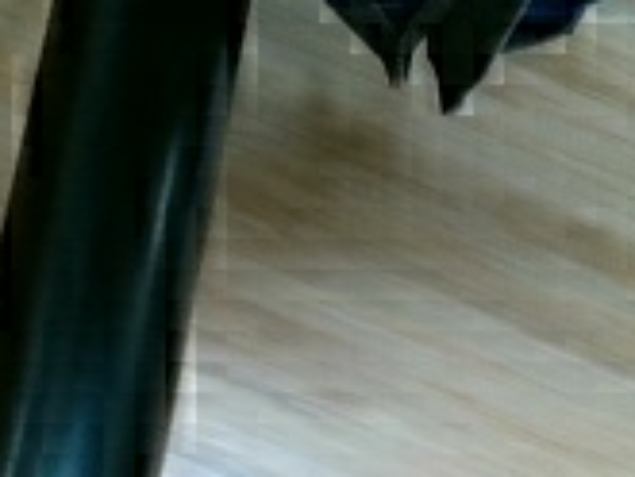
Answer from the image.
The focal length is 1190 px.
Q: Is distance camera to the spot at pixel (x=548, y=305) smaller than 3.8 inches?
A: no
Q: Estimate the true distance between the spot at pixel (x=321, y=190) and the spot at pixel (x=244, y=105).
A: about 0.8 inches
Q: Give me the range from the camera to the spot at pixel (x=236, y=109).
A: about 8.0 inches
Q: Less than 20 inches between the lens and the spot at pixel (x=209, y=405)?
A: yes
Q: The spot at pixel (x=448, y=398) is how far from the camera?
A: about 7.9 inches
